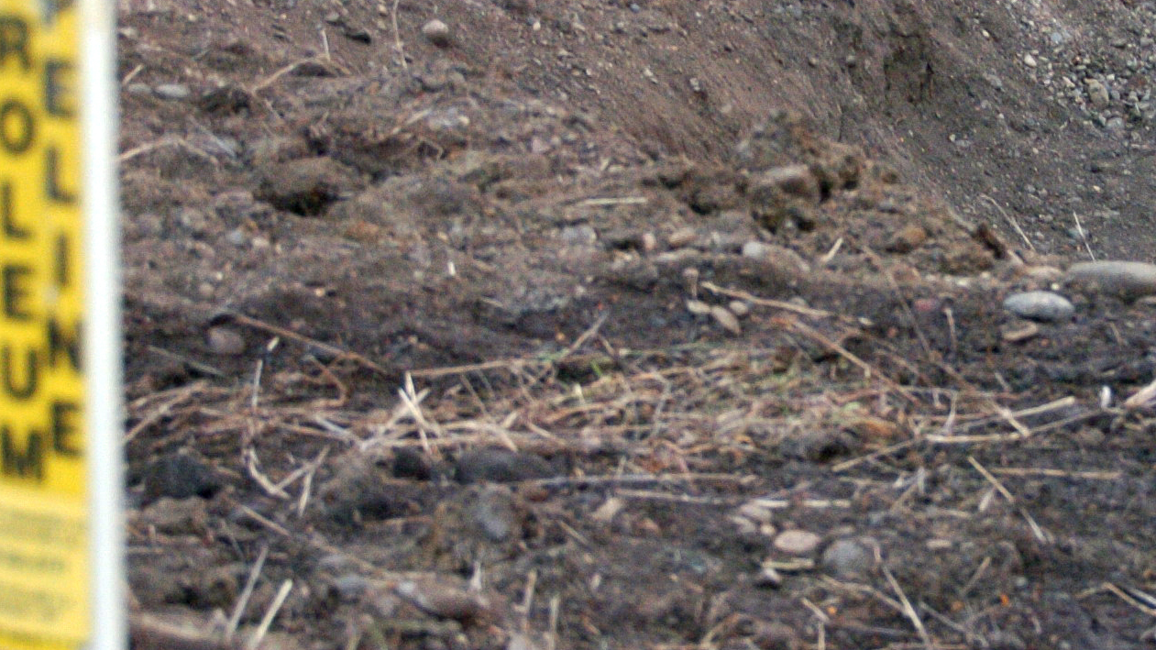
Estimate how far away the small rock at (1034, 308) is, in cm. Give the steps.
Edges: (1003, 306), (1073, 306)
Actual size ~ 11.4 cm
Size in the image = 1073 - 1003 = 70 px
Focal length ~ 1740 px
Distance = focal length * actual size / size in the image = 1740 * 11.4 / 70 = 283.4 cm
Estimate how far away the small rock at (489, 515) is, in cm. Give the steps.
Edges: (476, 491), (516, 537)
Actual size ~ 7.9 cm
Size in the image = sqrt((516 - 476)**2 + (537 - 491)**2) = 61 px
Distance = focal length * actual size / size in the image = 1740 * 7.9 / 61 = 225.3 cm
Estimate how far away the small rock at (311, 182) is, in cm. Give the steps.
Edges: (263, 174), (345, 193)
Actual size ~ 14.7 cm
Size in the image = sqrt((345 - 263)**2 + (193 - 174)**2) = 84 px
Distance = focal length * actual size / size in the image = 1740 * 14.7 / 84 = 304.5 cm
